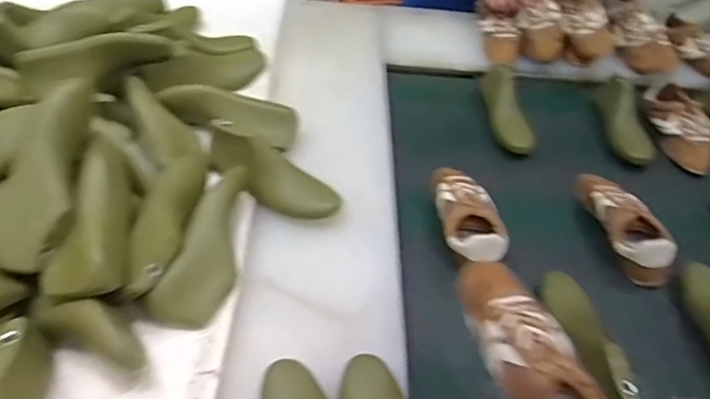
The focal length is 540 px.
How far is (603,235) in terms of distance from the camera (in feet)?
3.175

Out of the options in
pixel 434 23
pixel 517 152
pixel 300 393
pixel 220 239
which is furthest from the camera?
pixel 434 23

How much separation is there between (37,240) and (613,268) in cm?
85.3

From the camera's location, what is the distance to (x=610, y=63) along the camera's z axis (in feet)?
4.241

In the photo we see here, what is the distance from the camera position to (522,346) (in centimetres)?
52.8

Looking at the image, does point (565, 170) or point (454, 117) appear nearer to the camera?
point (565, 170)

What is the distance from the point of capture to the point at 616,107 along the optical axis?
1183 mm

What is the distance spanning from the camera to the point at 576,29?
1321 mm

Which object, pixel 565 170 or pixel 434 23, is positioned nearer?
pixel 565 170

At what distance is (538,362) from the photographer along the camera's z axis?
51.4 cm

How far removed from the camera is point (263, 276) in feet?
2.477

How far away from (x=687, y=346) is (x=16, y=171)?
962 mm

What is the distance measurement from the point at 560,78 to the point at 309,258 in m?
0.879

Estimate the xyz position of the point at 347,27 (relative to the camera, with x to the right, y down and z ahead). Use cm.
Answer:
(-2.0, -45.9, 143.7)

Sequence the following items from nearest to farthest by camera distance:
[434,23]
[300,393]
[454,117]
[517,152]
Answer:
[300,393] → [517,152] → [454,117] → [434,23]

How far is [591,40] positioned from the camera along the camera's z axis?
1306 millimetres

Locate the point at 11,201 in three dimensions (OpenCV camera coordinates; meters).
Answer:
(-0.414, 0.002, 0.651)

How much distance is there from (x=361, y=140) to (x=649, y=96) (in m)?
0.754

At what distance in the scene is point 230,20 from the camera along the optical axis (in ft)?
4.365

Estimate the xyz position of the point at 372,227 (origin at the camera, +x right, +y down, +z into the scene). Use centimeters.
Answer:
(2.8, 4.4, 84.6)

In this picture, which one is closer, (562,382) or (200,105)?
(562,382)

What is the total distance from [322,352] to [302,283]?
10.9cm

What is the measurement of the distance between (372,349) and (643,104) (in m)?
0.930
